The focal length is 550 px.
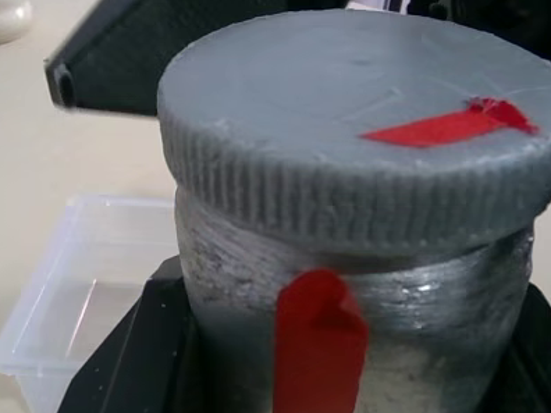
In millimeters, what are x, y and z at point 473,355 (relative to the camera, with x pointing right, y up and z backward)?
(22, -17, -62)

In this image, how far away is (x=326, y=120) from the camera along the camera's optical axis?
0.06 meters

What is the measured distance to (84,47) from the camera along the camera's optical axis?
75mm

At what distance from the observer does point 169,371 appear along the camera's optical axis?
62 mm

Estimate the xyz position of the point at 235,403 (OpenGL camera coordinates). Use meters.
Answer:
(-0.005, -0.025, -0.070)

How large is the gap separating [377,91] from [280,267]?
0.02 m

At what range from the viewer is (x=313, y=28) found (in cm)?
7.8

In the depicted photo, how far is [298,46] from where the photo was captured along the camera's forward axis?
0.07 meters

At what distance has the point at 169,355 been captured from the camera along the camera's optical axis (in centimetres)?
6.4

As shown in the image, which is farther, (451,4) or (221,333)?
(451,4)

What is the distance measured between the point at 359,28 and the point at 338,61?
15 millimetres

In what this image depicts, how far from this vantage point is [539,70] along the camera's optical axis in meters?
0.07

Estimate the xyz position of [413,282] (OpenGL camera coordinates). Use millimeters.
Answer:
(14, -8, -55)

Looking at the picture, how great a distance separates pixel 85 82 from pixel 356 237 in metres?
0.05

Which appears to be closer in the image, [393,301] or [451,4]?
[393,301]

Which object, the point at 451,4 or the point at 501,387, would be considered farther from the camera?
the point at 451,4

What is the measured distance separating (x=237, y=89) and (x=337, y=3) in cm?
6.6

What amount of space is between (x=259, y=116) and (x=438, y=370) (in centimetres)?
3.4

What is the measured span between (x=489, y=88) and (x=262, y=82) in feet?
0.09

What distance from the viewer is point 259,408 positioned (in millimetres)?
67

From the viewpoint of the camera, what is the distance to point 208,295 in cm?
6.5
